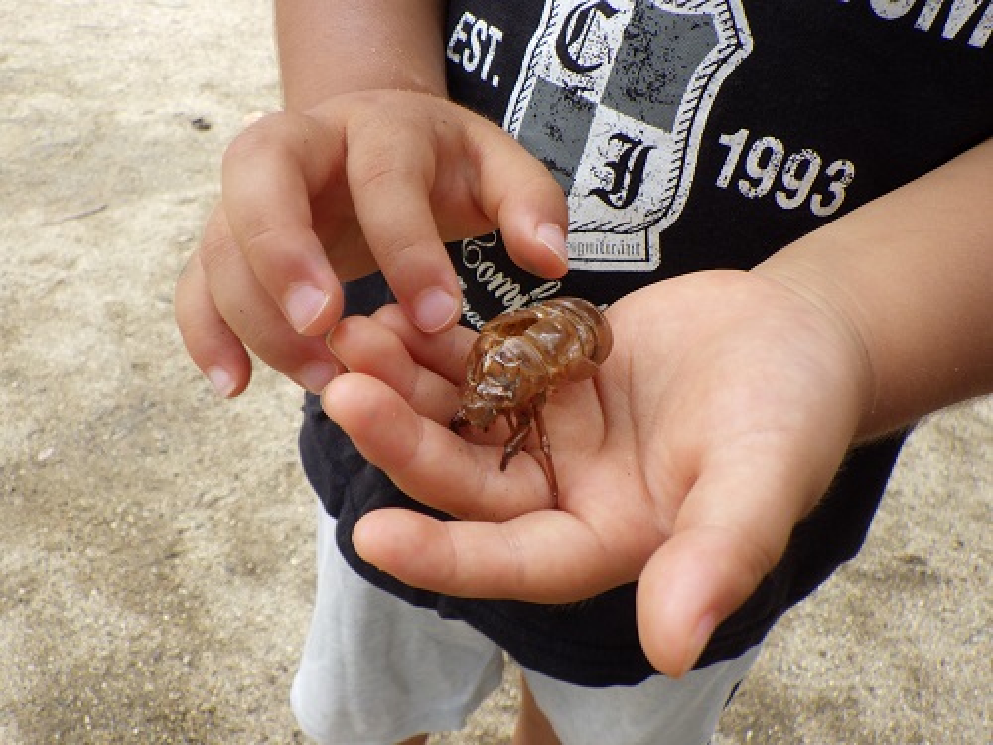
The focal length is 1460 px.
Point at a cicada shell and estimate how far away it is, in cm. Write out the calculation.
Pixel: (531, 368)
Opposite edges: (481, 428), (584, 300)
Apparent size = √((584 − 481)² + (428 − 300)²) = 164 px
Actual size ≈ 2.6 cm
Distance from the camera = focal length × actual size ÷ apparent size = 1460 × 2.6 ÷ 164 = 23.1 cm
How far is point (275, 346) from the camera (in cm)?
20.9
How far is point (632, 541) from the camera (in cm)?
18.7
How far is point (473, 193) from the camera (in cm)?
22.4
